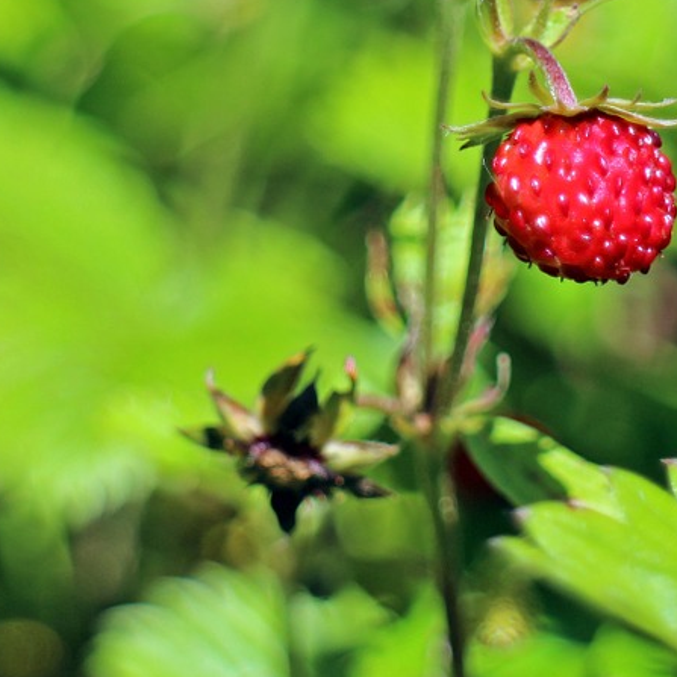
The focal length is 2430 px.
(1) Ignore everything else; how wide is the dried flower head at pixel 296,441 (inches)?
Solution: 0.5 inches.
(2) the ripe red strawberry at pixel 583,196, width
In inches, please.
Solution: 0.5 inches.
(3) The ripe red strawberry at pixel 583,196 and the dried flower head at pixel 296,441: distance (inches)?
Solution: 1.2 inches.
